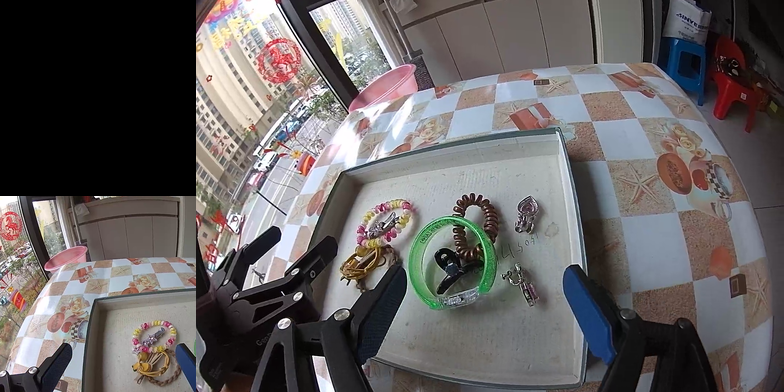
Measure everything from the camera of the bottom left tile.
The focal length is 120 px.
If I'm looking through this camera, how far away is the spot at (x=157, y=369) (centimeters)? 13.5 centimetres
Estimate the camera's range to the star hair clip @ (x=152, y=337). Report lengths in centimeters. 16.7 centimetres
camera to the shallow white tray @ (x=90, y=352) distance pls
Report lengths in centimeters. 16.7 centimetres
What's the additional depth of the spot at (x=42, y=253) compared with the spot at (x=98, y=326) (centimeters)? 78.6 centimetres
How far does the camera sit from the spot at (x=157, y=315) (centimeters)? 20.8 centimetres
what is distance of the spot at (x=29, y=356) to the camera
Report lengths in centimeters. 20.1 centimetres
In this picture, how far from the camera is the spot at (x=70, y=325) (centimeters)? 24.4 centimetres
